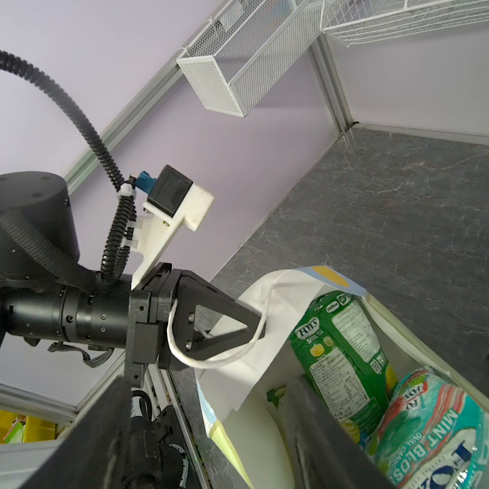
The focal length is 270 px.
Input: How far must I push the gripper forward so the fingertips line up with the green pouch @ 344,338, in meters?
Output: I'd say 0.14 meters.
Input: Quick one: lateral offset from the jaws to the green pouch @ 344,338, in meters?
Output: 0.14 meters to the right.
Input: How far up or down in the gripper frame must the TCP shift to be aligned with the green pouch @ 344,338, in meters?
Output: The gripper should go 0.12 meters down.
